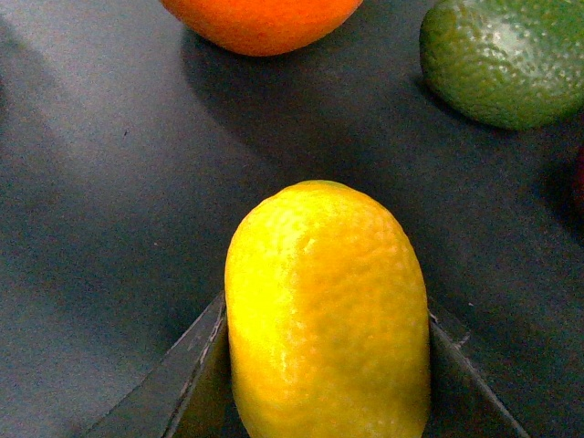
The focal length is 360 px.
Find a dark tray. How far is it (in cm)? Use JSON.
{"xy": [144, 136], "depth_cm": 15.4}
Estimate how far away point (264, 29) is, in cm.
13.3
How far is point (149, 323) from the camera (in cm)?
12.7
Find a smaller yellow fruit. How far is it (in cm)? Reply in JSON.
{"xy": [325, 289], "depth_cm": 7.4}
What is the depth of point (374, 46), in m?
0.18
